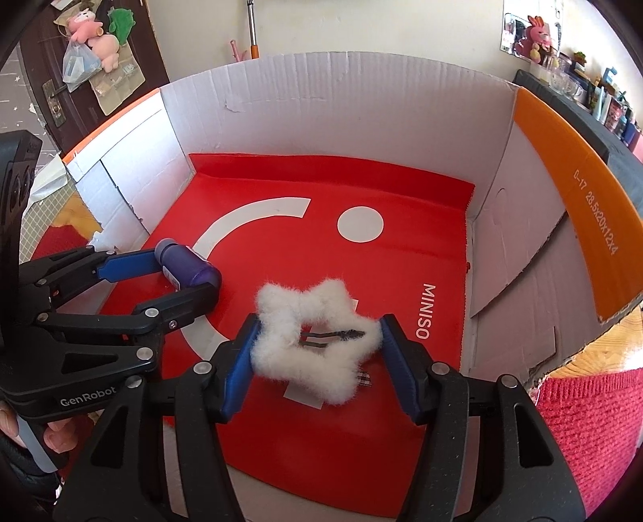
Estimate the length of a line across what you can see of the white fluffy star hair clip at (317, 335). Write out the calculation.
Physical size ~ 5.7 cm
Edge pixels: (257, 310), (369, 356)
Apparent size = sqrt((369 - 257)**2 + (356 - 310)**2) = 121 px
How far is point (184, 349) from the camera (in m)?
0.128
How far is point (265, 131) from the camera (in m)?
0.175
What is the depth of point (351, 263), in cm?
15.4
